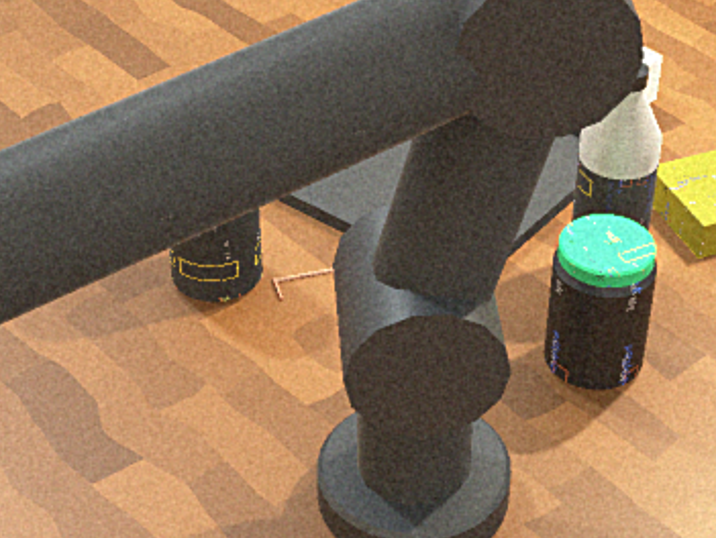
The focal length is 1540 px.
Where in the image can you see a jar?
(600, 302)

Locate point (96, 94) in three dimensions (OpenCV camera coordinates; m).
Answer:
(-0.251, -0.169, 1.510)

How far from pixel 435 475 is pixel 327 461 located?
8.8 centimetres

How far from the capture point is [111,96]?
150.7 centimetres

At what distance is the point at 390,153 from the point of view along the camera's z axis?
4.690 ft

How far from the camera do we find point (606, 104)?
32.88 inches

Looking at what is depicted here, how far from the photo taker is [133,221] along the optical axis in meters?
0.780

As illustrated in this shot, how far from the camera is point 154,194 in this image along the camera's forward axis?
0.777 metres

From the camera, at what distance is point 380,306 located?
0.943m

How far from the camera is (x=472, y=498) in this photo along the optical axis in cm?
106.3

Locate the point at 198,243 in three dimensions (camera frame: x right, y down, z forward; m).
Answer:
(-0.125, -0.020, 1.229)

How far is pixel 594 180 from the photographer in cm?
120.7
